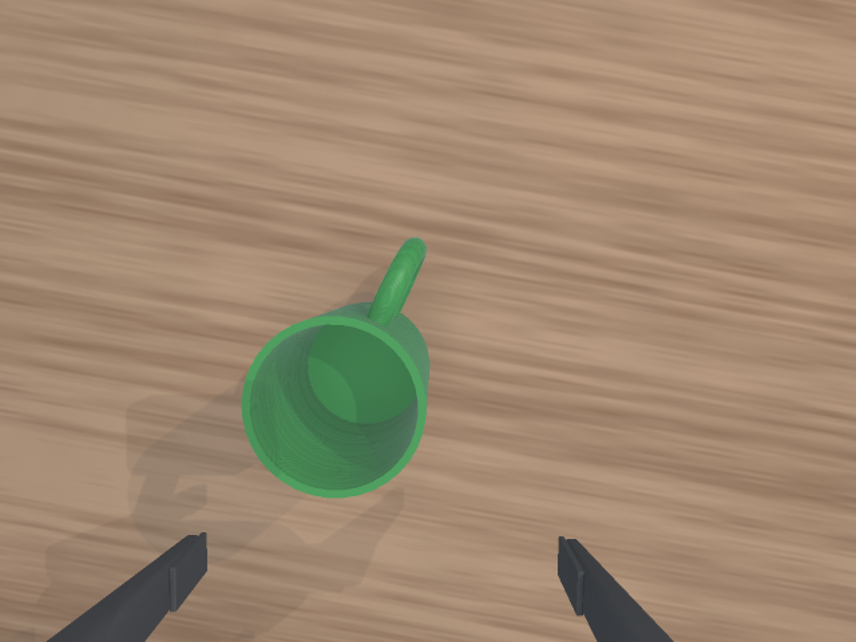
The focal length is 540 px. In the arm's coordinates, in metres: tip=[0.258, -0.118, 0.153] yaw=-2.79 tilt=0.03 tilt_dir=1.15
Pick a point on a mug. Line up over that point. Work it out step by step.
Mug: pixel (343, 392)
Going straight down, the gripper lands at: (409, 416)
Error right in the image ≈ -0.035 m
Error up in the image ≈ 0.013 m
Image right, in the arm's axes = (cos(yaw), sin(yaw)) = (cos(-2.79), sin(-2.79)) = (-0.939, -0.344)
Image up, in the arm's axes = (-sin(yaw), cos(yaw)) = (0.344, -0.939)
Move = error right * image right + error up * image up = -0.035 * (-0.939, -0.344) + 0.013 * (0.344, -0.939) = (0.037, 0.000) m
Target = tip + move = (0.258, -0.118) + (0.037, 0.000) = (0.295, -0.118) m
Distance to move = sqrt(0.037^2 + 0.000^2) = 0.037 m
Lined up to begin with (within 0.02 m)? 0.037 >= 0.02, so no
